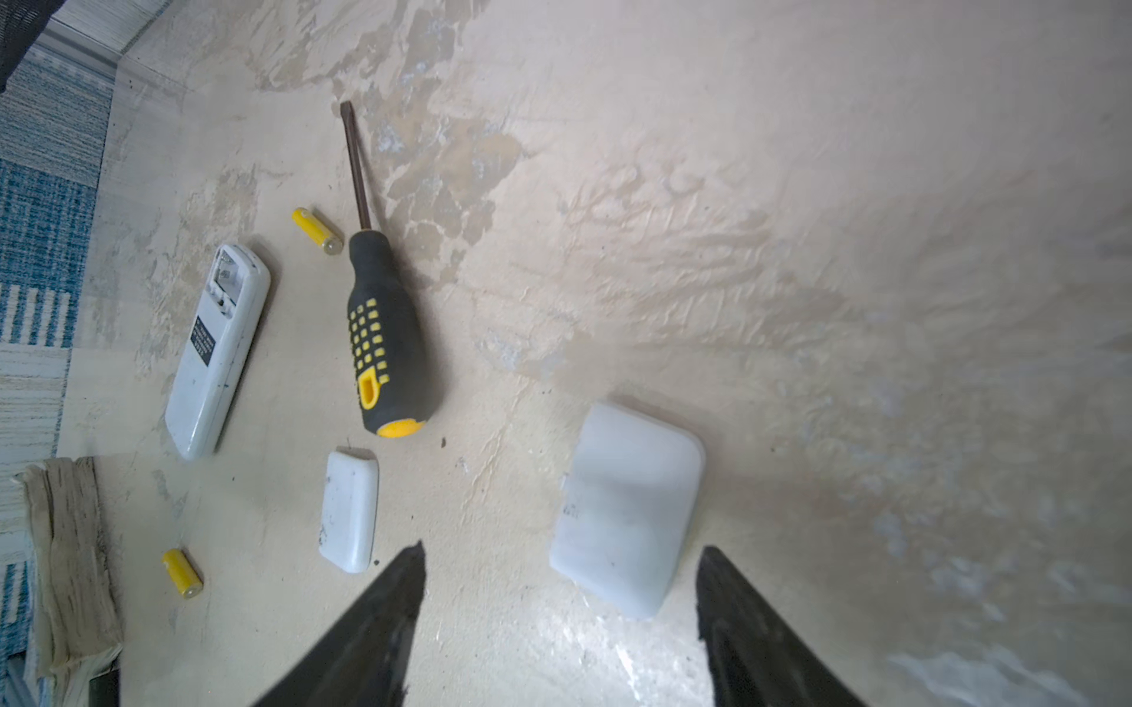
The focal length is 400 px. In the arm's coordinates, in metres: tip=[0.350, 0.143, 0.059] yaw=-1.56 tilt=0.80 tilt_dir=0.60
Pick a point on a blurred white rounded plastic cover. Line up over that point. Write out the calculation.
Blurred white rounded plastic cover: at (628, 514)
Spot straight below the gripper: (607, 542)
Offset right in the picture ~ 0.007 m
Offset up in the picture ~ 0.008 m
Picture right, in the arm's axes = (cos(yaw), sin(yaw)) = (cos(-1.56), sin(-1.56)) = (0.011, -1.000)
Picture up, in the arm's axes = (-sin(yaw), cos(yaw)) = (1.000, 0.011)
Move = offset right * picture right + offset up * picture up = 0.007 * (0.011, -1.000) + 0.008 * (1.000, 0.011) = (0.008, -0.007) m
New position = tip + move = (0.350, 0.143) + (0.008, -0.007) = (0.358, 0.136) m
Distance to move = sqrt(0.008**2 + (-0.007)**2) = 0.011 m
Lined up before moving (within 0.02 m)? 0.011 < 0.02, so yes
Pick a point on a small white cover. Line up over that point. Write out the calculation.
Small white cover: at (349, 511)
Spot straight below the gripper: (607, 542)
Offset right in the picture ~ -0.132 m
Offset up in the picture ~ -0.005 m, after correcting for the viewing angle (in raw pixels, the point is above the landing spot)
Picture right, in the arm's axes = (cos(yaw), sin(yaw)) = (cos(-1.56), sin(-1.56)) = (0.011, -1.000)
Picture up, in the arm's axes = (-sin(yaw), cos(yaw)) = (1.000, 0.011)
Move = offset right * picture right + offset up * picture up = -0.132 * (0.011, -1.000) + (-0.005) * (1.000, 0.011) = (-0.006, 0.132) m
New position = tip + move = (0.350, 0.143) + (-0.006, 0.132) = (0.344, 0.275) m
Distance to move = sqrt((-0.006)**2 + 0.132**2) = 0.132 m
Lined up before moving (within 0.02 m)? 0.132 >= 0.02, so no
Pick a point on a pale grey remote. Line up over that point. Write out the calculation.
Pale grey remote: at (217, 349)
Spot straight below the gripper: (607, 542)
Offset right in the picture ~ -0.254 m
Offset up in the picture ~ 0.077 m
Picture right, in the arm's axes = (cos(yaw), sin(yaw)) = (cos(-1.56), sin(-1.56)) = (0.011, -1.000)
Picture up, in the arm's axes = (-sin(yaw), cos(yaw)) = (1.000, 0.011)
Move = offset right * picture right + offset up * picture up = -0.254 * (0.011, -1.000) + 0.077 * (1.000, 0.011) = (0.074, 0.255) m
New position = tip + move = (0.350, 0.143) + (0.074, 0.255) = (0.424, 0.398) m
Distance to move = sqrt(0.074**2 + 0.255**2) = 0.266 m
Lined up before moving (within 0.02 m)? 0.266 >= 0.02, so no
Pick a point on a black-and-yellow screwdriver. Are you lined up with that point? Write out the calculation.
Black-and-yellow screwdriver: at (387, 330)
Spot straight below the gripper: (607, 542)
Offset right in the picture ~ -0.089 m
Offset up in the picture ~ 0.069 m
Picture right, in the arm's axes = (cos(yaw), sin(yaw)) = (cos(-1.56), sin(-1.56)) = (0.011, -1.000)
Picture up, in the arm's axes = (-sin(yaw), cos(yaw)) = (1.000, 0.011)
Move = offset right * picture right + offset up * picture up = -0.089 * (0.011, -1.000) + 0.069 * (1.000, 0.011) = (0.068, 0.090) m
New position = tip + move = (0.350, 0.143) + (0.068, 0.090) = (0.418, 0.233) m
Distance to move = sqrt(0.068**2 + 0.090**2) = 0.113 m
Lined up (within 0.02 m)? 0.113 >= 0.02, so no
